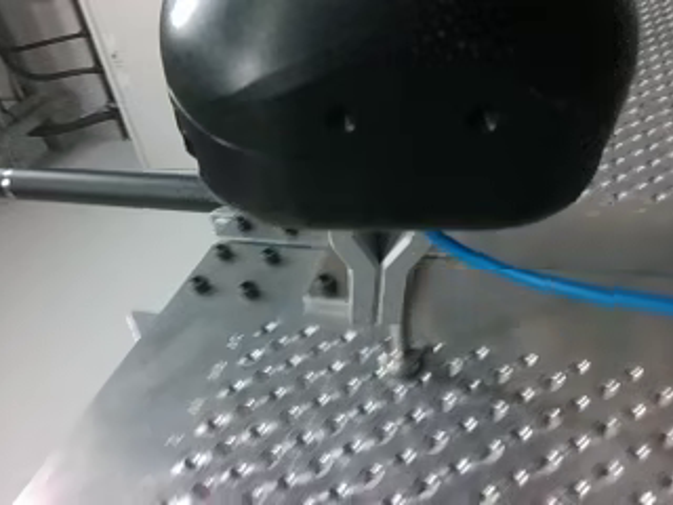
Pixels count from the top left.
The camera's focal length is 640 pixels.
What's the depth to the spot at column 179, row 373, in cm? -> 29.0 cm.
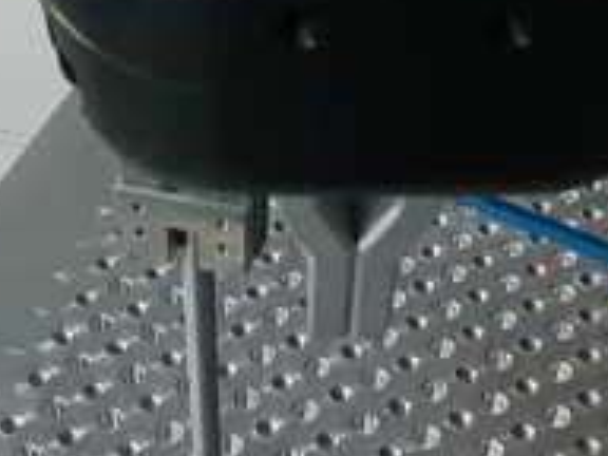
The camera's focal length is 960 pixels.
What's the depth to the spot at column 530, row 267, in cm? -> 37.6 cm.
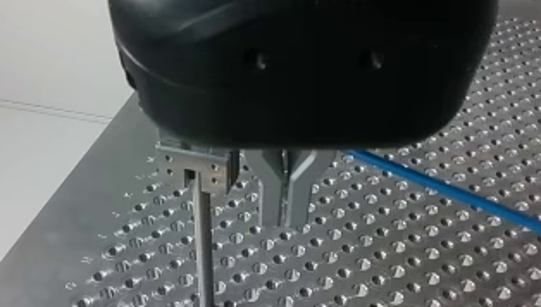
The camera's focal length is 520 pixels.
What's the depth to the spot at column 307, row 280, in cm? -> 30.9 cm.
